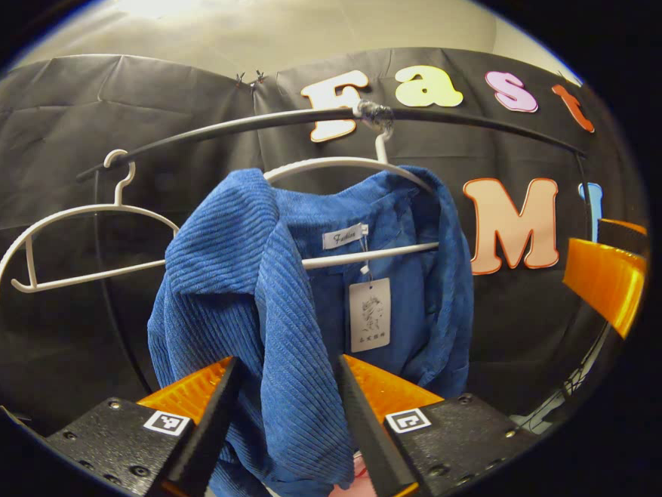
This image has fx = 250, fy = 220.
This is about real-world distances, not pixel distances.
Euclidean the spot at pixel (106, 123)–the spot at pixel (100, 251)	0.49 metres
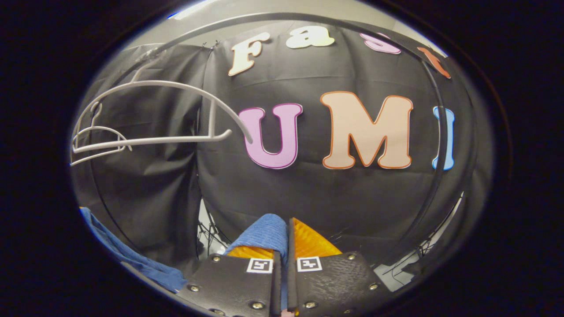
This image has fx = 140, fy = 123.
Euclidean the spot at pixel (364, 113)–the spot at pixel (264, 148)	0.42 metres
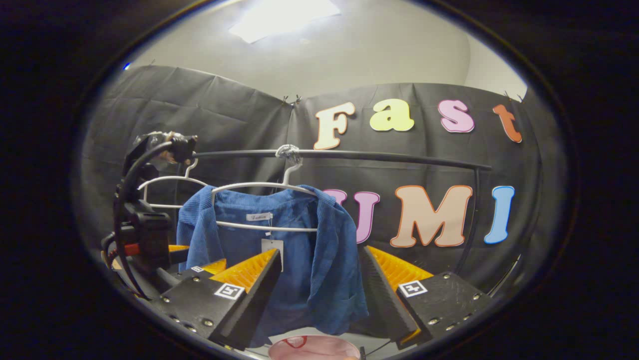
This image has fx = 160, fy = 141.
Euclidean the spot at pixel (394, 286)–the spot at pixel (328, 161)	0.82 metres
